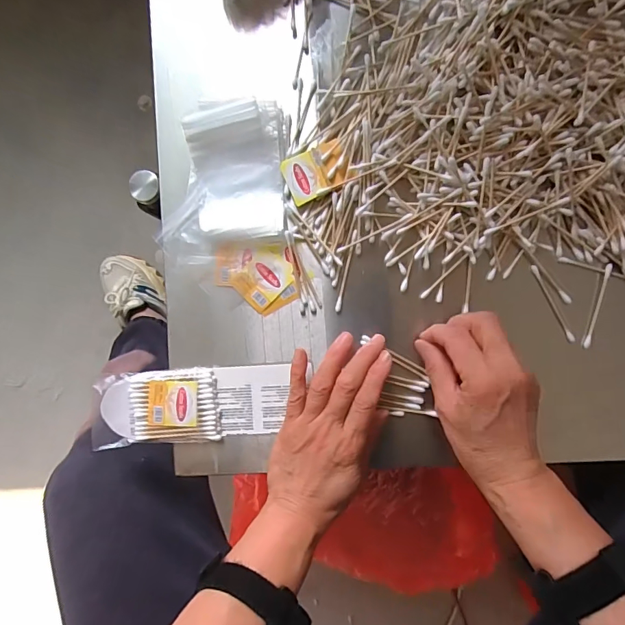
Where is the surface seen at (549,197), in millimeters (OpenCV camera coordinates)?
(194, -94, 361)

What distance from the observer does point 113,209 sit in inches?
38.40

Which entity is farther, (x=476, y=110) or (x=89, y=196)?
(x=89, y=196)

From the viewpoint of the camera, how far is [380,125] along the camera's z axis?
383mm

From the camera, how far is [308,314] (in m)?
0.393

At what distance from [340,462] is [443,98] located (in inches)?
11.94

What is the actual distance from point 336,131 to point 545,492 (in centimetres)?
32.0

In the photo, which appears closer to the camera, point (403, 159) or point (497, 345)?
point (497, 345)

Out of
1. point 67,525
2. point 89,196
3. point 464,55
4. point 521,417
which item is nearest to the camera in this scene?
point 521,417

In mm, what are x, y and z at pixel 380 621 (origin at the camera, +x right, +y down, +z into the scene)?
(129, 591, 846)

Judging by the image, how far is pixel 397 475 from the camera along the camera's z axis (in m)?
0.750

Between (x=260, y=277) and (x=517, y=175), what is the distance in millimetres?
229

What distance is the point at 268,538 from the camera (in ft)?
1.067

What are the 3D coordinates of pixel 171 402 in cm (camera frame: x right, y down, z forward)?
(-12.4, 7.9, 38.9)

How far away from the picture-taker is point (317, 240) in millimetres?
383

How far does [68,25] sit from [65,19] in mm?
11

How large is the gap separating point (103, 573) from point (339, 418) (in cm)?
24.9

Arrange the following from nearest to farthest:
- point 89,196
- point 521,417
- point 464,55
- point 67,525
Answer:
point 521,417 < point 464,55 < point 67,525 < point 89,196

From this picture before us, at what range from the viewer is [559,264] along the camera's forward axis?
37.4 centimetres

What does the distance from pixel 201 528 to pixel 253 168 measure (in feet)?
1.222

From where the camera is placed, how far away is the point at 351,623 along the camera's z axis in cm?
85.0

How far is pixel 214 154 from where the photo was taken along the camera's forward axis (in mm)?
388

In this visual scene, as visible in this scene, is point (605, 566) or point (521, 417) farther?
point (605, 566)
